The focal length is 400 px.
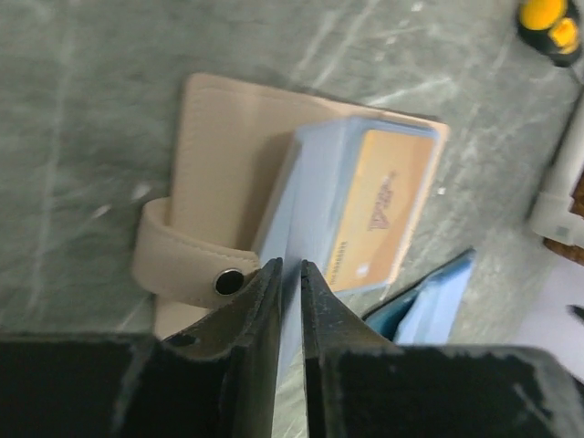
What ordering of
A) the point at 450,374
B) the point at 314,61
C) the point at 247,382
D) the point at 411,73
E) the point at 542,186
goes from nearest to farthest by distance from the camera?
the point at 450,374
the point at 247,382
the point at 314,61
the point at 411,73
the point at 542,186

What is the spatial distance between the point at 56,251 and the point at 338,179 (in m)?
0.109

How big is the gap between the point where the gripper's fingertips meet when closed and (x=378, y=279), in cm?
9.9

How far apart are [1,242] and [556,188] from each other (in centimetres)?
46.9

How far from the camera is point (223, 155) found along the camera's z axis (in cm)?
13.8

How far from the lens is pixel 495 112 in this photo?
27.1 centimetres

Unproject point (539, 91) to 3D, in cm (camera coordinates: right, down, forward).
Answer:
(20.1, -10.3, 30.9)

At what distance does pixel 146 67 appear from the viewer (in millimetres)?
113

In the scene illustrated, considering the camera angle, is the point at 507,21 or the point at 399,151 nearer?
the point at 399,151

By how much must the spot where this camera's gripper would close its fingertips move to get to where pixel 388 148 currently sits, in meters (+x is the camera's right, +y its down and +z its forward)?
(0.046, -0.052, 0.038)

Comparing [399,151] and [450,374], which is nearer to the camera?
[450,374]

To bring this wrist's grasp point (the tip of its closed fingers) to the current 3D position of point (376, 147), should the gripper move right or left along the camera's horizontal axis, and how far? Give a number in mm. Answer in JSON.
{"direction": "right", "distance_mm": 39}

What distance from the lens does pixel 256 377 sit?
0.269 feet

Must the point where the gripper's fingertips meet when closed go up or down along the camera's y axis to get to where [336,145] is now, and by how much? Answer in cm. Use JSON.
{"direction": "up", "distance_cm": 4.9}

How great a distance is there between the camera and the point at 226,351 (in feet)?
0.216

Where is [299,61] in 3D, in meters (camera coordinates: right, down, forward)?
(0.003, -0.058, 0.146)

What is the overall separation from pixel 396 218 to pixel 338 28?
0.105 m

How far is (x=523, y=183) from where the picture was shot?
0.376 meters

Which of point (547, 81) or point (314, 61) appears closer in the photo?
point (314, 61)

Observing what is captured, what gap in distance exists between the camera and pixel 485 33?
222 millimetres

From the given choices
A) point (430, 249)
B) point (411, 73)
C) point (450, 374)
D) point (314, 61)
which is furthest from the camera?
point (430, 249)

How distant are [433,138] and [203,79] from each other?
0.449ft

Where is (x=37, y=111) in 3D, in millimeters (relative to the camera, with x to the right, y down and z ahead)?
(-64, -27, 101)

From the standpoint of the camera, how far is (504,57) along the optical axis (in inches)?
9.77

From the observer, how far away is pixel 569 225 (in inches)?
15.78

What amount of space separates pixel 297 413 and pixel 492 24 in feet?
0.890

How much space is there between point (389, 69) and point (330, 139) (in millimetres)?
49
